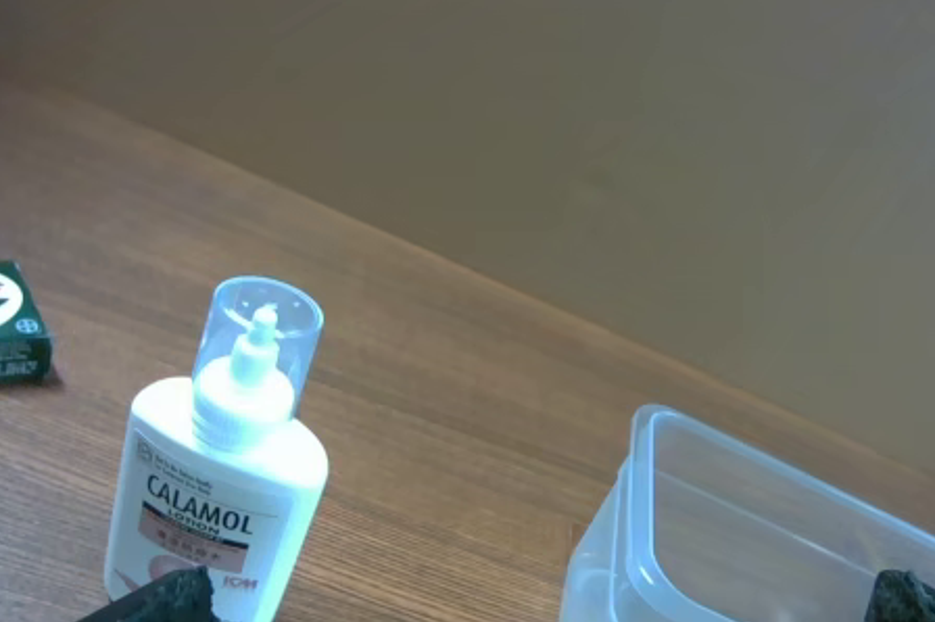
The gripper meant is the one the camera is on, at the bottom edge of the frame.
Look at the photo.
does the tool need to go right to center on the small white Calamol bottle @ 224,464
No.
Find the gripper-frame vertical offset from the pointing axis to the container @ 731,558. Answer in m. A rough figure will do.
down by 0.18
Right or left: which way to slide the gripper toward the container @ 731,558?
right
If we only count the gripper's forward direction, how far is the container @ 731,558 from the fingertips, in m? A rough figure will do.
0.21
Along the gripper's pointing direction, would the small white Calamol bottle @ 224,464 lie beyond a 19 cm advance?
No.
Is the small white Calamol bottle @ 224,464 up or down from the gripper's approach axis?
down
